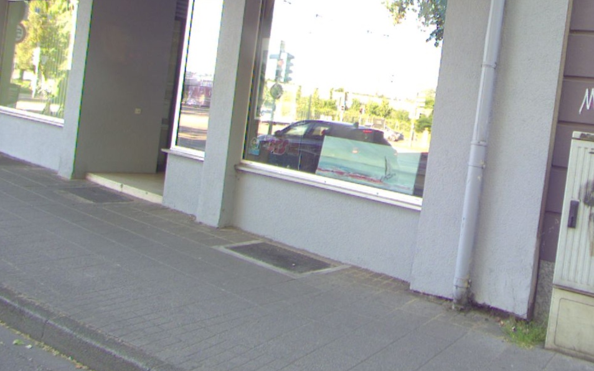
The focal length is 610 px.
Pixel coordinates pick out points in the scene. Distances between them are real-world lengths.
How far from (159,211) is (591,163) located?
204 inches

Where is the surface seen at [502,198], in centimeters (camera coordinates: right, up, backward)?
(148, -10, -429)

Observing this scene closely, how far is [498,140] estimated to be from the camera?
434 centimetres

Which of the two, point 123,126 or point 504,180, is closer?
point 504,180

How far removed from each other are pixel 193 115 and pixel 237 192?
1311 millimetres

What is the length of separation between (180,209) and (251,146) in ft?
4.27

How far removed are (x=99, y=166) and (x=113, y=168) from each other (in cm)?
21

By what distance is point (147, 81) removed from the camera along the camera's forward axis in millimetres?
9711

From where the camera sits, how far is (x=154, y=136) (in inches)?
391

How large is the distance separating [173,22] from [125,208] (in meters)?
3.37

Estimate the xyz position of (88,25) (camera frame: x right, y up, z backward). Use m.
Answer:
(-2.82, 2.14, -9.07)

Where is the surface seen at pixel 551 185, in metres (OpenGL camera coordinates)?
(1.78, -0.01, -4.10)

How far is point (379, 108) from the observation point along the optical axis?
9.93m

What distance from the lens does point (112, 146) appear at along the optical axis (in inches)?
376

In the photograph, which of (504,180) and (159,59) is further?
(159,59)

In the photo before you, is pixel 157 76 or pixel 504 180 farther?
pixel 157 76

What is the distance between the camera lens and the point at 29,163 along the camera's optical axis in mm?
10692

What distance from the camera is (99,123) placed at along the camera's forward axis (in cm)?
938

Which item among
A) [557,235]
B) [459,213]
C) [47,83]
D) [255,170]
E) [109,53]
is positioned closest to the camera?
[557,235]

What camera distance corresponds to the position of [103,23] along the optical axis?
9136 mm

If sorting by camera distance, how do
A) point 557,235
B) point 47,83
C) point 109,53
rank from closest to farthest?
1. point 557,235
2. point 109,53
3. point 47,83

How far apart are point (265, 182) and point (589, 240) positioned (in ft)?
11.9

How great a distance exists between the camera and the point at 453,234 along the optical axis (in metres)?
4.63
